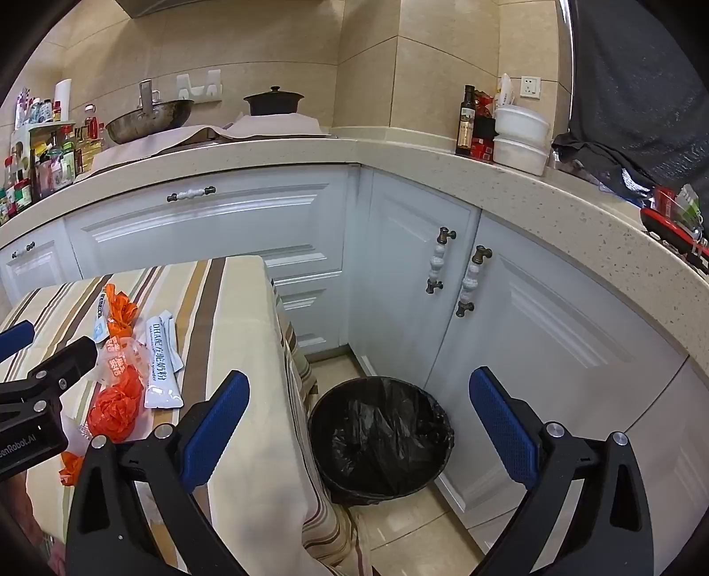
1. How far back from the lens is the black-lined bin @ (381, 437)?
approximately 521 mm
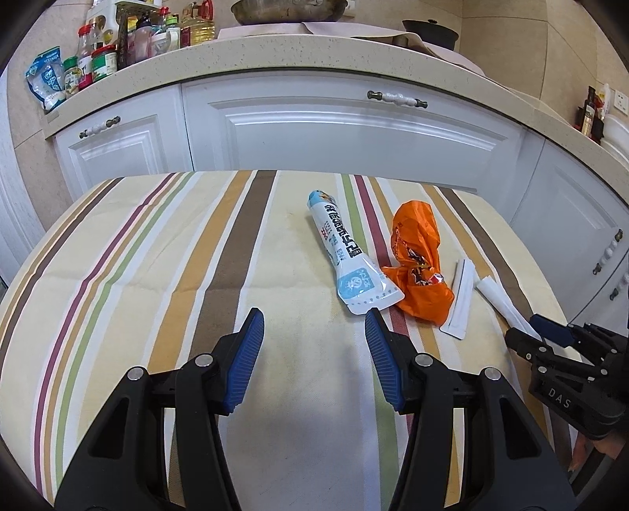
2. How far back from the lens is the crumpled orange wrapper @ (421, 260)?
approximately 161 mm
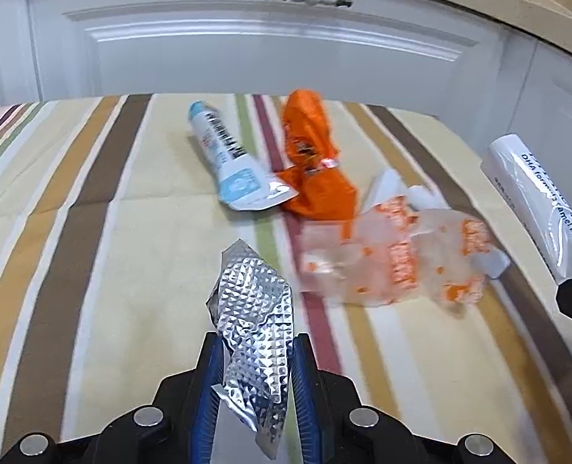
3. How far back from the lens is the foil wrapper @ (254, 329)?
approximately 119 mm
